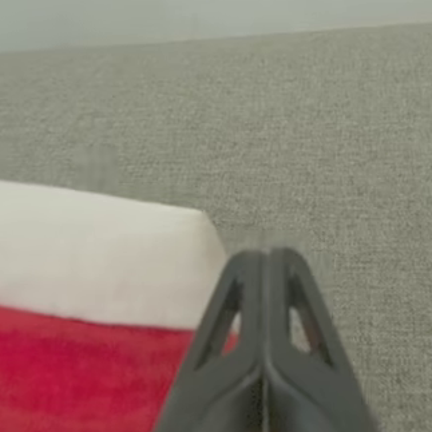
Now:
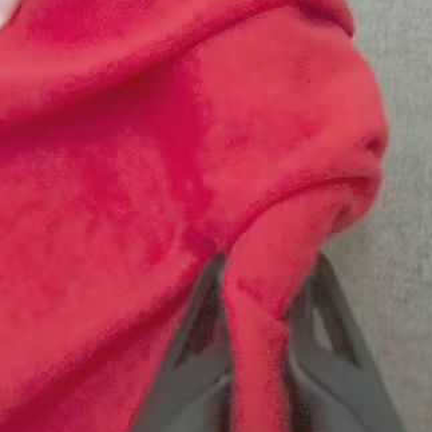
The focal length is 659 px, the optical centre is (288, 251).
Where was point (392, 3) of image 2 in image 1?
[284, 130]
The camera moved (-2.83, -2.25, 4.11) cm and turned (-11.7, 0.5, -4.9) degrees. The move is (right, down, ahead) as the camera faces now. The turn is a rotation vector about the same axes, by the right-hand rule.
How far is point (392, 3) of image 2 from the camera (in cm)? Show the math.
In image 1: (284, 130)
Lens distortion: small
Without the rotation = (284, 130) rotated by (11.7, -0.5, 4.9) degrees = (295, -17)
Shift in x = 295 − 392 = -97 px
Pixels from centre = 295 − 288 = 7 px
Depth = (focal length × move right − pixels from centre × move ahead) ÷ shift = (659 × (-2.83) − 7 × 4.11) ÷ (-97) = (-1864.97 − 28.77) ÷ (-97) = -1893.74 ÷ (-97) = 19.5 cm
